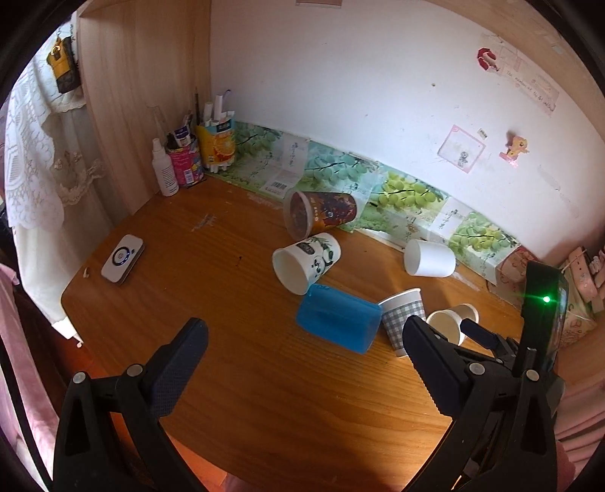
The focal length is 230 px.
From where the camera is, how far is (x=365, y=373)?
283mm

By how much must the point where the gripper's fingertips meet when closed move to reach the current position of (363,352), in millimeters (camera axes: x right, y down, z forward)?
(77, 90, 138)

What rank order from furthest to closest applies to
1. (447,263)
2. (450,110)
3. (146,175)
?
(146,175) > (447,263) > (450,110)

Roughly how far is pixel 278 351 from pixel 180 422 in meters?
0.174

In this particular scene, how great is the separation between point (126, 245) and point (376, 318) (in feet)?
1.403

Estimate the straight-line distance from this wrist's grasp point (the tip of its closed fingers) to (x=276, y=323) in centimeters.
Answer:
19.8

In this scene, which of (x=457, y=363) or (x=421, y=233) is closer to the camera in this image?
(x=457, y=363)

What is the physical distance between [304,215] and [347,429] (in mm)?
320

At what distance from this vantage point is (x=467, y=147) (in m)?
0.300

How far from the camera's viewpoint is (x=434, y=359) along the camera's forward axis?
75mm

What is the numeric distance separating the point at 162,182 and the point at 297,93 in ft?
1.070

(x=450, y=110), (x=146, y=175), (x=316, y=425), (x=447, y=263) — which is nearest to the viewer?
(x=316, y=425)

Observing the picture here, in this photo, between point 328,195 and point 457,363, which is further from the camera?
point 328,195

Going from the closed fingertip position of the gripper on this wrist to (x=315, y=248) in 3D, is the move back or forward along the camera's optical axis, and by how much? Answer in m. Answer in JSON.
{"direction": "forward", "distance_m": 0.192}

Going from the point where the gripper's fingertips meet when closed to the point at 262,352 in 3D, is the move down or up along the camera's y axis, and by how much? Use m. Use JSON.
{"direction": "down", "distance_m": 0.097}

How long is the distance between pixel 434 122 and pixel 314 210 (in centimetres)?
26.1

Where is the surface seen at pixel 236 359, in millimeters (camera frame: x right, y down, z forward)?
(-89, 141, 277)

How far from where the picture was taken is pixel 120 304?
287mm

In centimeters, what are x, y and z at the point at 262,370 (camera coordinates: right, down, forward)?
(-5.3, 15.3, 27.3)

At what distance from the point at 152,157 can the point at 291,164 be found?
312 mm

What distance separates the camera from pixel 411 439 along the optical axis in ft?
0.729

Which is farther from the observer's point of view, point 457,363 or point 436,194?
point 436,194

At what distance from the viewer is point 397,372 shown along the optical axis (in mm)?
286

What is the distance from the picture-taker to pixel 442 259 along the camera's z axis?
35.6 centimetres

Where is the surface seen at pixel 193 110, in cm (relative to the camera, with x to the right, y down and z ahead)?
(-24.6, -31.9, 40.6)

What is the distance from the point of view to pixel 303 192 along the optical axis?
1.187 feet

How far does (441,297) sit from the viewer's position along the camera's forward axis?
0.368m
